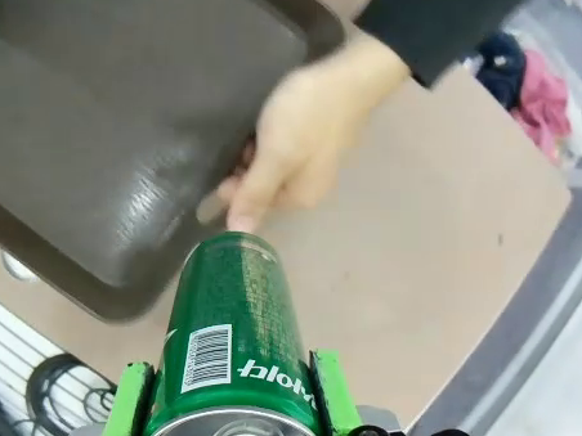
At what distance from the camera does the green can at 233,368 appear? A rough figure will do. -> about 11 centimetres
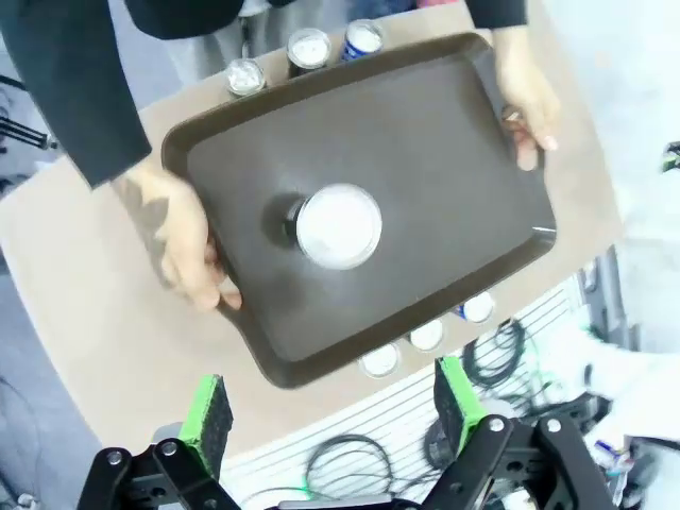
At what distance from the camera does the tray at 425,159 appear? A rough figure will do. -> about 43 centimetres
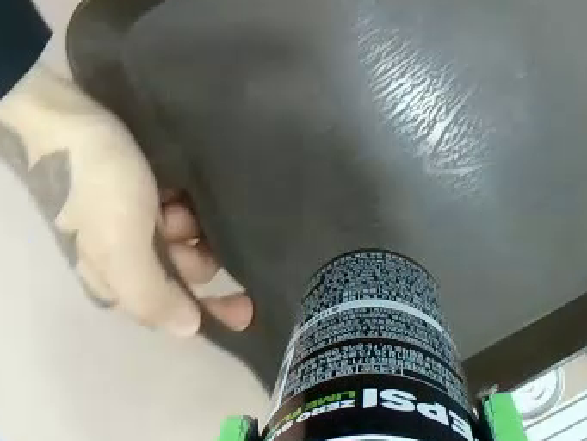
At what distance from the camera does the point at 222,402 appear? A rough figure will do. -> about 56 centimetres
